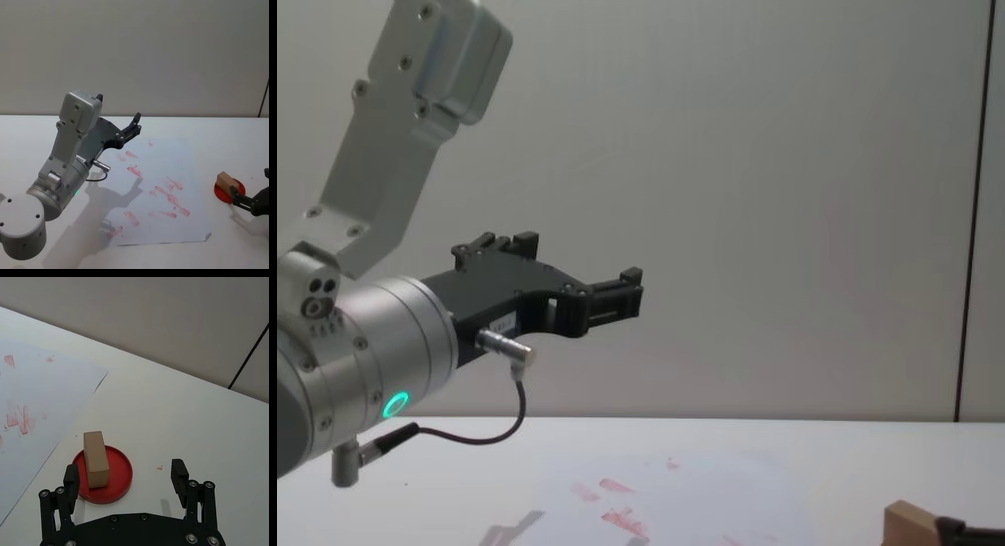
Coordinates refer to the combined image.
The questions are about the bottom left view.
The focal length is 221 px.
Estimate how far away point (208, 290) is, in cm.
33.9
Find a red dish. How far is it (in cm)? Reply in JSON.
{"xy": [119, 475], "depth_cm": 23.6}
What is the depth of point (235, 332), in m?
0.361
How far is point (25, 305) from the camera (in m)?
0.452
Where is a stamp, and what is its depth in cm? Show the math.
Pixel: (96, 458)
Endpoints: (92, 431), (100, 487)
Span in the image = sqrt((100 - 92)^2 + (487 - 431)^2) = 57 px
Real span ≈ 5.5 cm
Distance from the camera = focal length * real span / span in the image = 221 * 5.5 / 57 = 21.3 cm
